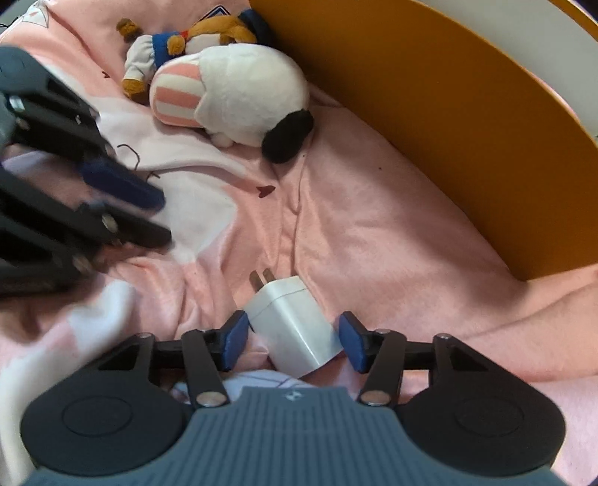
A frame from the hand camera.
Between saying the orange box at <467, 123> is on the photo's right and saying it is on the photo's left, which is accurate, the first or the second?
1) the second
2) the first

2

With y growing downward, would a filter keeping objects whose y is greater than the y of the white plug charger at <288, 318> keep the small bear plush at <179, 41>?
1) yes
2) no

2

